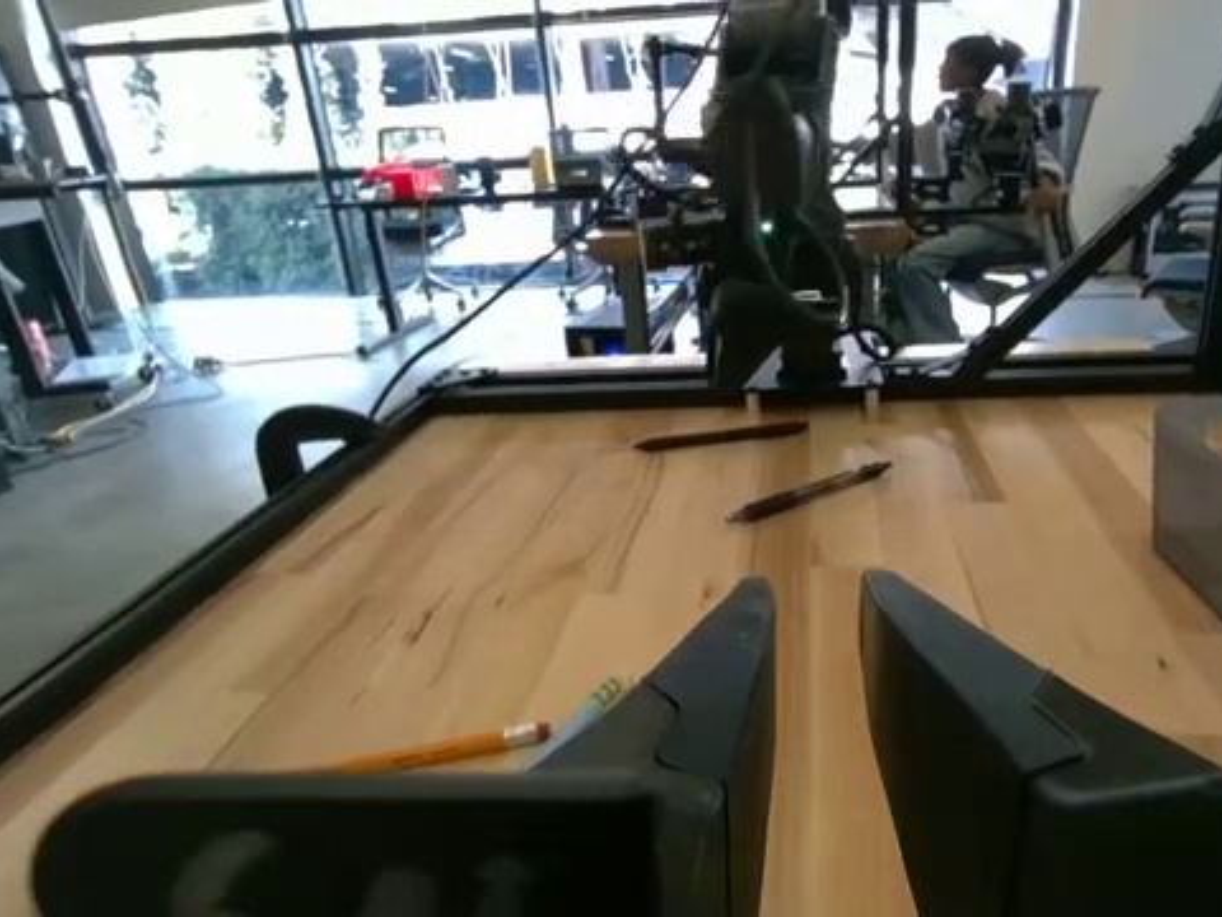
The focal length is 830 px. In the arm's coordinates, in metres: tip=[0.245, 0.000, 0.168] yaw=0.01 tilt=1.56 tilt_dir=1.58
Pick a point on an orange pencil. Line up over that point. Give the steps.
Orange pencil: pixel (487, 742)
Where the gripper would land: below the image
Gap right in the image ~ -0.123 m
Gap up in the image ~ 0.193 m
Image right, in the arm's axes = (cos(yaw), sin(yaw)) = (cos(0.01), sin(0.01)) = (1.000, 0.010)
Image up, in the arm's axes = (-sin(yaw), cos(yaw)) = (-0.010, 1.000)
Move = gap right * image right + gap up * image up = -0.123 * (1.000, 0.010) + 0.193 * (-0.010, 1.000) = (-0.125, 0.192) m
Goal = tip + move = (0.245, 0.000) + (-0.125, 0.192) = (0.120, 0.192) m
Distance to move = sqrt((-0.125)**2 + 0.192**2) = 0.229 m
Lined up before moving (within 0.02 m)? 0.229 >= 0.02, so no
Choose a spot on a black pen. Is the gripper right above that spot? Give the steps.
Black pen: pixel (775, 505)
Where the gripper would land: below the image
Gap right in the image ~ 0.010 m
Gap up in the image ~ 0.418 m
Image right, in the arm's axes = (cos(yaw), sin(yaw)) = (cos(0.01), sin(0.01)) = (1.000, 0.010)
Image up, in the arm's axes = (-sin(yaw), cos(yaw)) = (-0.010, 1.000)
Move = gap right * image right + gap up * image up = 0.010 * (1.000, 0.010) + 0.418 * (-0.010, 1.000) = (0.006, 0.418) m
Goal = tip + move = (0.245, 0.000) + (0.006, 0.418) = (0.251, 0.418) m
Distance to move = sqrt(0.006**2 + 0.418**2) = 0.418 m
Lined up (within 0.02 m)? 0.418 >= 0.02, so no
